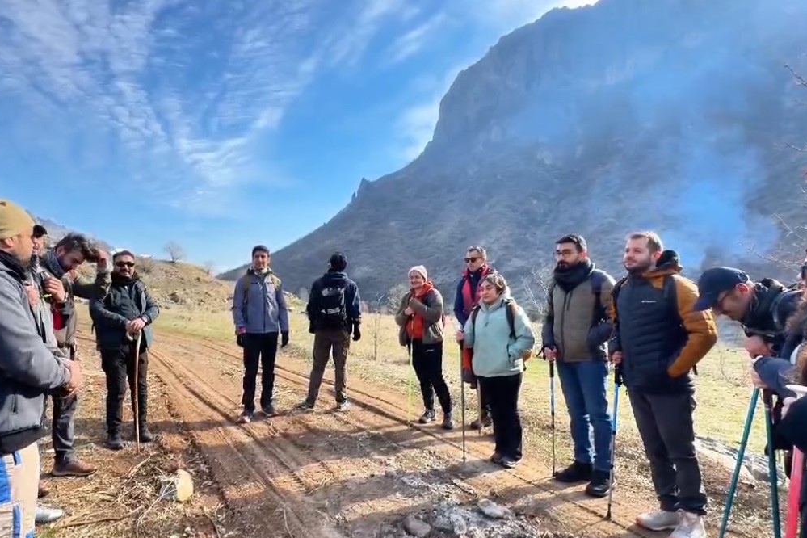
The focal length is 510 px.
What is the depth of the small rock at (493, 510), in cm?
404.7
